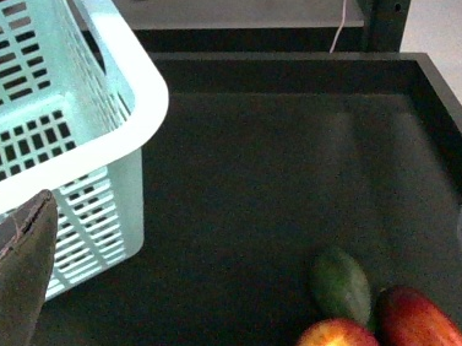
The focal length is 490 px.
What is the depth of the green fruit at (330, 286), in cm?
49.8
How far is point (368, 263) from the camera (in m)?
0.561
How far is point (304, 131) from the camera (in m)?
0.771
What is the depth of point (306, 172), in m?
0.697
